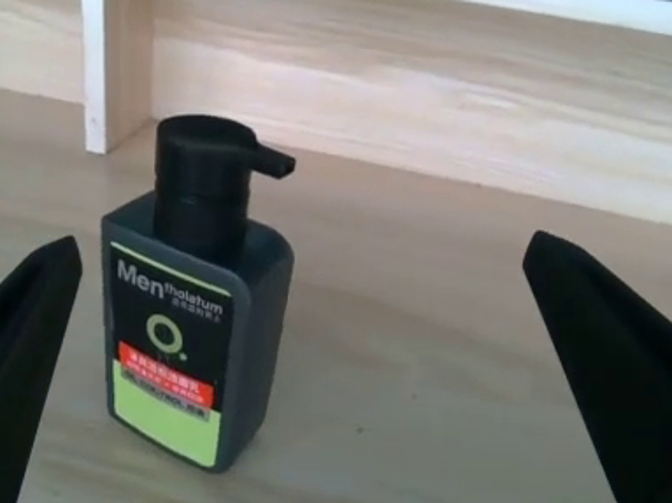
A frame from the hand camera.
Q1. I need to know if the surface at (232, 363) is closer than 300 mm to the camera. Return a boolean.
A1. True

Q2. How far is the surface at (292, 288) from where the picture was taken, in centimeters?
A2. About 34 cm

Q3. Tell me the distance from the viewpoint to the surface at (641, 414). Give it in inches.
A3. About 4 in

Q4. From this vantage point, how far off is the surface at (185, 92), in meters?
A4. About 0.51 m

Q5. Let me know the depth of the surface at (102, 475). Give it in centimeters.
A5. About 21 cm

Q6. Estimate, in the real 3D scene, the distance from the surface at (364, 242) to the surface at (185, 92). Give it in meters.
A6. About 0.23 m

